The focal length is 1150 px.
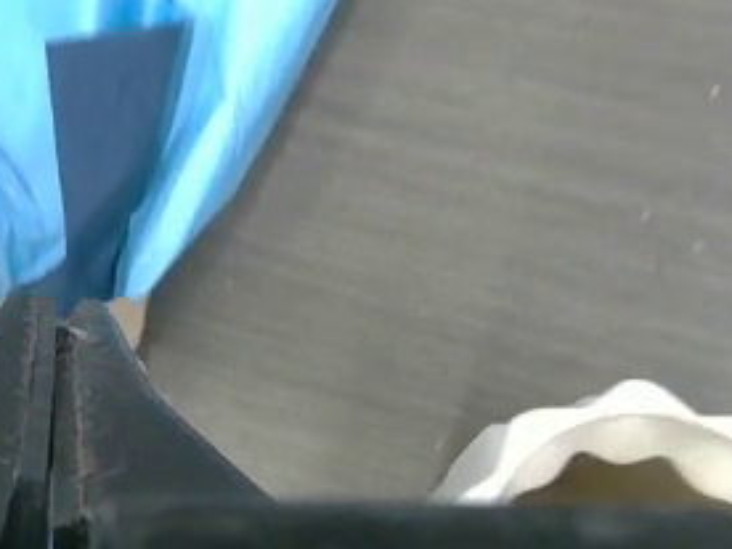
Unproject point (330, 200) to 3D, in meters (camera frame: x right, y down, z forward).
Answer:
(-0.016, -0.031, 0.486)

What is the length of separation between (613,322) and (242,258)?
0.143 m

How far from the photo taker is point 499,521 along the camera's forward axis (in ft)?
0.122

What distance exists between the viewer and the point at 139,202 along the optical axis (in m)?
0.429

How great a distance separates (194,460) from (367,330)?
15.09 inches

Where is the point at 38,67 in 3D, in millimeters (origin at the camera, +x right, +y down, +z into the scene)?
(-124, -79, 422)

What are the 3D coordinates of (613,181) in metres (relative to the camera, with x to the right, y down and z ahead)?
(0.093, -0.037, 0.484)

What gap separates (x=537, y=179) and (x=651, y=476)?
0.248 meters

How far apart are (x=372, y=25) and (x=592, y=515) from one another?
0.478m

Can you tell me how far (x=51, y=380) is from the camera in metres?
0.108

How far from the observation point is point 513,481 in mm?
233

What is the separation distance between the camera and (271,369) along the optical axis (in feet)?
1.544

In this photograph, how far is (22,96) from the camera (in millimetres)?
422

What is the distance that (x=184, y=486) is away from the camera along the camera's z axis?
0.084m

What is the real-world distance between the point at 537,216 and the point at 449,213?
0.108ft

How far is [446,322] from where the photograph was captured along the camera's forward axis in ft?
1.553

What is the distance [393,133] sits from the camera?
1.613 feet

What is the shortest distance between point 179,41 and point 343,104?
95mm
